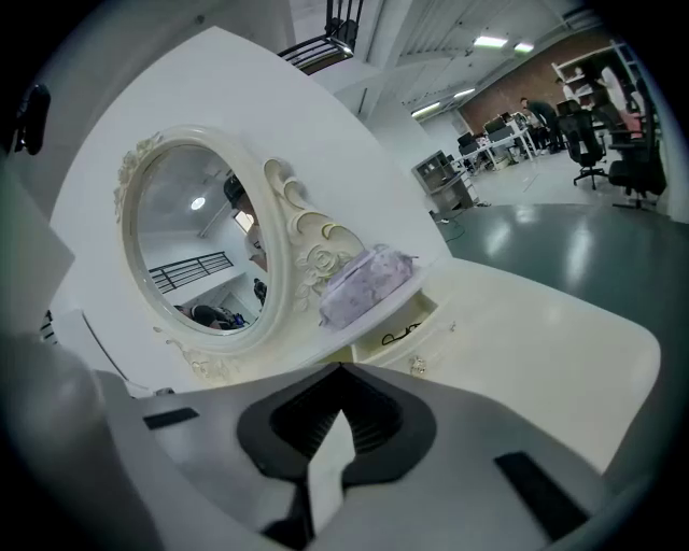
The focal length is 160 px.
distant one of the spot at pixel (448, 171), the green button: Green button not found.
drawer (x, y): (398, 334)
